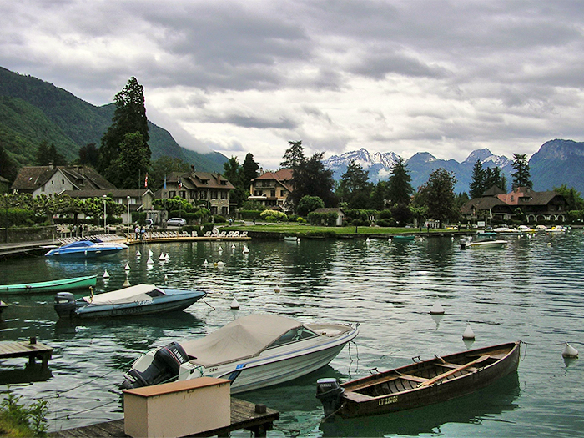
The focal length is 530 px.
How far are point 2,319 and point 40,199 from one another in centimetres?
5288

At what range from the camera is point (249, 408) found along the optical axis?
13180mm

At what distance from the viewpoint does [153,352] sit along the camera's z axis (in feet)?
54.4

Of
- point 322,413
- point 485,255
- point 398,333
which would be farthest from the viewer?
point 485,255

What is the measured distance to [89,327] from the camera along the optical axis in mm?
25812

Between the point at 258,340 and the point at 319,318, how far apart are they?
36.3ft

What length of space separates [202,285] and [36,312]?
12.4 m

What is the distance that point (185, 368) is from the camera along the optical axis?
15469 millimetres

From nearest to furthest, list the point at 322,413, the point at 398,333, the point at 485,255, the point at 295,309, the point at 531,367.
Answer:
the point at 322,413, the point at 531,367, the point at 398,333, the point at 295,309, the point at 485,255

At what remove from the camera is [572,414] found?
1560 cm

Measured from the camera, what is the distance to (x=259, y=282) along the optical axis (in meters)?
41.5

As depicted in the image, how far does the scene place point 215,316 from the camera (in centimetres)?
2853

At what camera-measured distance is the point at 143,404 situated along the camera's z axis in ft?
34.1

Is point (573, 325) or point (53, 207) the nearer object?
point (573, 325)

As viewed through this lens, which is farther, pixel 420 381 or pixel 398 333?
pixel 398 333

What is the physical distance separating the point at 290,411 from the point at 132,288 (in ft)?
50.4

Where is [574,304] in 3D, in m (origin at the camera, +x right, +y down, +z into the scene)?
(17.04, 5.18, 32.19)

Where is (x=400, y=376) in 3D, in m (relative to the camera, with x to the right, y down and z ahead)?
(3.32, 4.81, 16.28)

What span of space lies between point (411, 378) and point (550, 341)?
10.4 meters

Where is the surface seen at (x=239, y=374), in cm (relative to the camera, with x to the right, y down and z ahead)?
(-160, 475, 1634)

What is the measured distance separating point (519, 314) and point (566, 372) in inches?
407

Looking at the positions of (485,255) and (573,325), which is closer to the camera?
(573,325)

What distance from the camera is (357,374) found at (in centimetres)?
1878
